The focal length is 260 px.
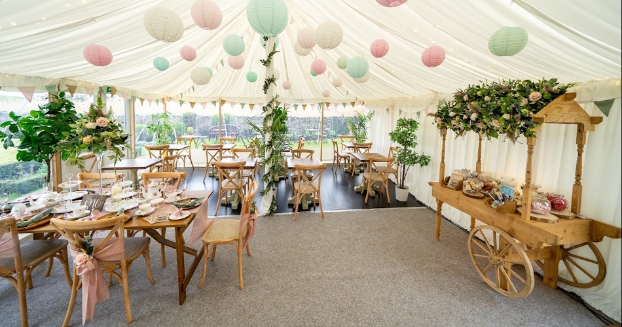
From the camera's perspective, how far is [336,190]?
618 centimetres

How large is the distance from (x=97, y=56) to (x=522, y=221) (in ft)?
15.1

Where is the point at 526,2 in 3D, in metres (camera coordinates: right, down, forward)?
(1.48, -1.11, 1.77)

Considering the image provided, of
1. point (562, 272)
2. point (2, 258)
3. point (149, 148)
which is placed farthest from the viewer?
point (149, 148)

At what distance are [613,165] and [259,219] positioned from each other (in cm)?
423

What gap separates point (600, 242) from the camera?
254 centimetres

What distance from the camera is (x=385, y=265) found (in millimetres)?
3082

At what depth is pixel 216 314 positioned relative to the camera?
2283 millimetres

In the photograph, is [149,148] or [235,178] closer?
[235,178]

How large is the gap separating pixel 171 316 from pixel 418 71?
4.29 meters

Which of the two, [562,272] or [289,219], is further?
[289,219]

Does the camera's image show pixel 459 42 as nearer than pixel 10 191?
Yes

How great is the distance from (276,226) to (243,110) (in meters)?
6.29

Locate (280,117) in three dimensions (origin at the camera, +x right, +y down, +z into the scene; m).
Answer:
(-0.53, -0.80, 4.45)

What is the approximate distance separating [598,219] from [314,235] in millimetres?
3096

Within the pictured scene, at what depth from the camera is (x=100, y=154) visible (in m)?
2.77

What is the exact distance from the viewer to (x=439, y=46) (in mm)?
2670

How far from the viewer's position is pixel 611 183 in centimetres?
236

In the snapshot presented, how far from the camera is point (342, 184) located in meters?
6.72

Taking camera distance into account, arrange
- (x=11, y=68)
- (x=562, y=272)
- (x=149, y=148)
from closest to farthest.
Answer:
(x=562, y=272)
(x=11, y=68)
(x=149, y=148)

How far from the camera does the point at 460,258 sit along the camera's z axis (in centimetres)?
328

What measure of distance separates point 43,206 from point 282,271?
2.42 m

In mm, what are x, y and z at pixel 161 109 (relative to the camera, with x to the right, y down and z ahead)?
(-4860, -1755, 8359)
